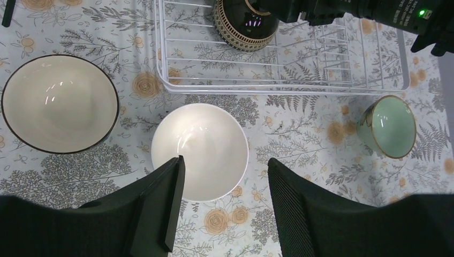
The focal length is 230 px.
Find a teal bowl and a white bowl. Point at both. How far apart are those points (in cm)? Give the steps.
Teal bowl: at (386, 124), depth ≈ 46.5 cm
White bowl: at (199, 134), depth ≈ 32.1 cm
Gap across the image ≈ 36.4 cm
Depth gap = 46.5 − 32.1 = 14.4 cm
Distance = √(gap across the image² + depth gap²) = √(36.4² + 14.4²) = 39.1 cm
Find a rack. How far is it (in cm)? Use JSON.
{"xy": [341, 58], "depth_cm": 48.5}
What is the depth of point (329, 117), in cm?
46.1
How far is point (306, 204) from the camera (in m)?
0.075
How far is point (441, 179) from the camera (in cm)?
55.9
